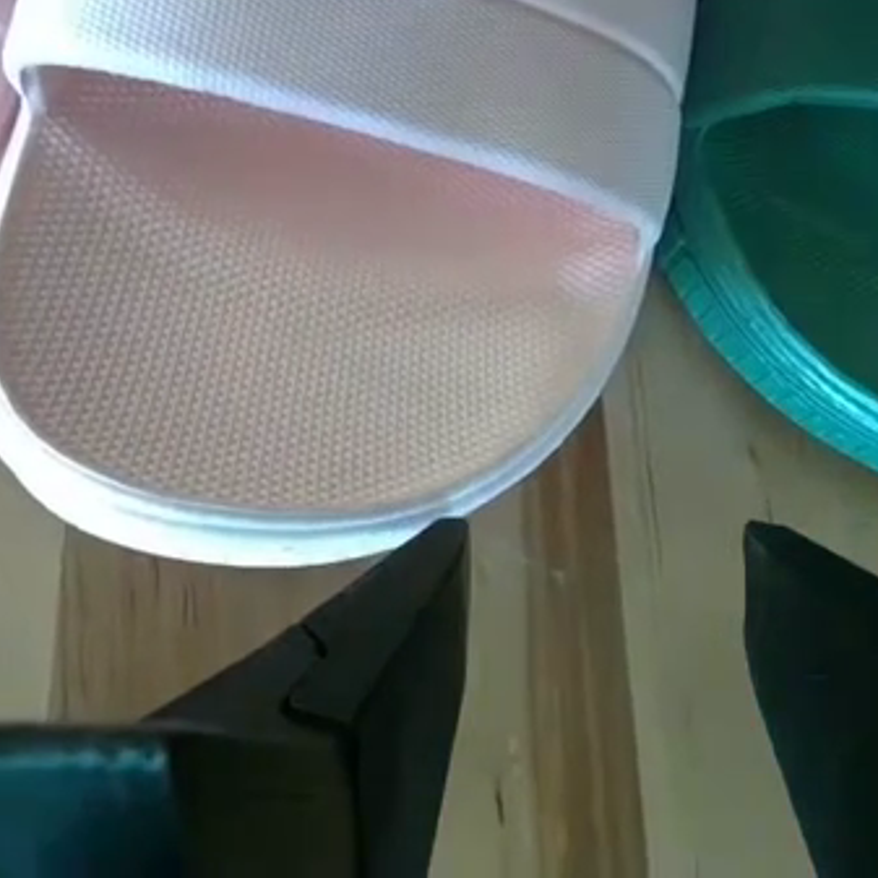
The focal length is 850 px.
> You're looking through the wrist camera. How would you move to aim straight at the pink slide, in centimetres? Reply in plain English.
Approximately 4.4 cm left and 3.2 cm up.
